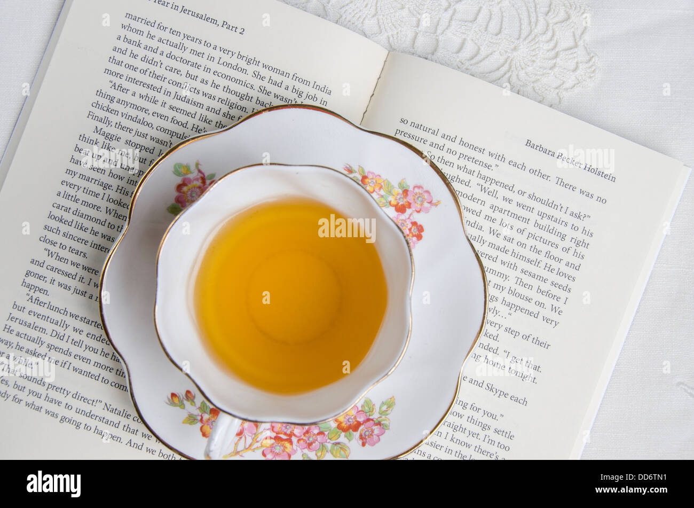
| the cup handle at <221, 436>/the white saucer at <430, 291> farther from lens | white saucer |
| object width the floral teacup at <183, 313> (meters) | 0.09 |
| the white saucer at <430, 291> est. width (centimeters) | 15 |
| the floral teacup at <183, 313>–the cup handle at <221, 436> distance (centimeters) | 4 |
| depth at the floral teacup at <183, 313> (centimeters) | 20 |
